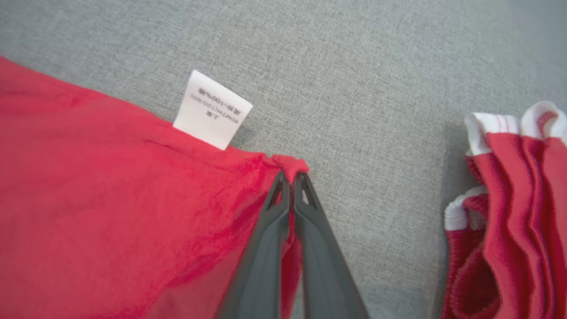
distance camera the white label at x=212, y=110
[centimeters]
9.2 cm

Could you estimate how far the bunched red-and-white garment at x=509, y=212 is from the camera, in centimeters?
9.8 cm

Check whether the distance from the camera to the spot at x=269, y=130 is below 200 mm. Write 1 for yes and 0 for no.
1

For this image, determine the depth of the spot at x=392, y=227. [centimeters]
12.6 cm

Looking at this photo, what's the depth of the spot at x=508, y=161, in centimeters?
10.4 cm

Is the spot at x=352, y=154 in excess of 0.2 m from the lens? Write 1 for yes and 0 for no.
0

